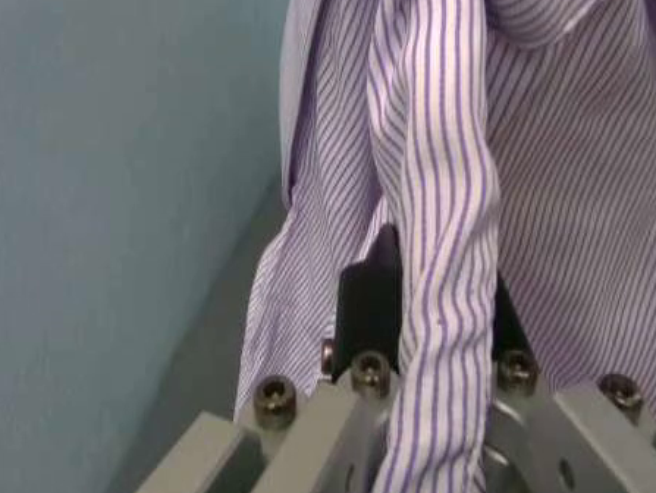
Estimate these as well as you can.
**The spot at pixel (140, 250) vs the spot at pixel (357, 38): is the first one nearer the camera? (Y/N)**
N

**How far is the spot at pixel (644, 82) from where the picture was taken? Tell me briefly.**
0.148 m or so.

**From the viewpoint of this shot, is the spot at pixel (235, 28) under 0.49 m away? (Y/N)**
N

